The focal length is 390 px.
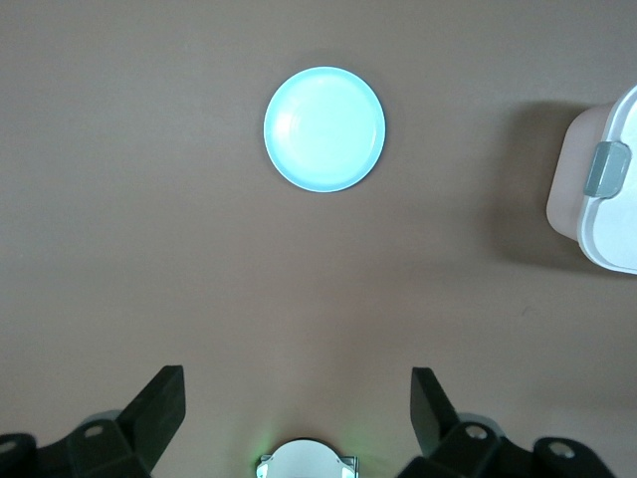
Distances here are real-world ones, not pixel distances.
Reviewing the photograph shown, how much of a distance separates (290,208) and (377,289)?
0.202 metres

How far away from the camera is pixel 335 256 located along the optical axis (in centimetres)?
65.0

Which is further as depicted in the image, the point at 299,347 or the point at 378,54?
the point at 299,347

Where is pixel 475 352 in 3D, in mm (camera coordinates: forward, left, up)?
(680, -272, -192)

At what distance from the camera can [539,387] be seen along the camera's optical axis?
0.691 m

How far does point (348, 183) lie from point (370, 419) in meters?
0.441

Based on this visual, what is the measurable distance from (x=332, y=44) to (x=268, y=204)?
0.264 meters

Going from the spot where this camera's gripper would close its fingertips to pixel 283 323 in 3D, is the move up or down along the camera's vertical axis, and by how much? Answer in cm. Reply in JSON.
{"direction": "down", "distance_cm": 7.9}

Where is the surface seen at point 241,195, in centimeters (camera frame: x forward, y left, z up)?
(63.3, 13.2, 7.8)

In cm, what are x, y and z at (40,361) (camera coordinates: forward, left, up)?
(71.9, 52.9, -22.3)

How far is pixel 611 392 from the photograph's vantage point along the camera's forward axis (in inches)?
27.07

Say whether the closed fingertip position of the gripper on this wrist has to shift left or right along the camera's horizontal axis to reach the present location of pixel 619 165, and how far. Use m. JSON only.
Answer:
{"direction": "right", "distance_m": 0.361}

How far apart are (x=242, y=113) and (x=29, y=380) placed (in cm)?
64.8

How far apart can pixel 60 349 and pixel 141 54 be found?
54.5 cm

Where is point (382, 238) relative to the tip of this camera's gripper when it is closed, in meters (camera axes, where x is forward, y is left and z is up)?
(0.476, -0.111, 0.070)

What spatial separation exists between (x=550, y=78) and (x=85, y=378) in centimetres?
95.1

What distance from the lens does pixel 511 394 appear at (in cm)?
69.6

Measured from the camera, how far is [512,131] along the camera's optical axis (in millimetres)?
594

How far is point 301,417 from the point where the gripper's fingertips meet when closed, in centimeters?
62.1

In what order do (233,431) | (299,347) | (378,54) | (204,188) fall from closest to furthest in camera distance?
1. (378,54)
2. (204,188)
3. (299,347)
4. (233,431)

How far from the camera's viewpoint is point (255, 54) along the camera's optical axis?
1.914ft

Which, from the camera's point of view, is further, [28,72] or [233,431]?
[233,431]

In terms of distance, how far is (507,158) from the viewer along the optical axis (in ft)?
1.979

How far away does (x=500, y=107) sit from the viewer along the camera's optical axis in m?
0.587

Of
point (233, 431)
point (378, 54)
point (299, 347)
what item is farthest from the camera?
point (233, 431)

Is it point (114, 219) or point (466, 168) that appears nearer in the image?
point (466, 168)

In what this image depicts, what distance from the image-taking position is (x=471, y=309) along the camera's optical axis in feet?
2.172
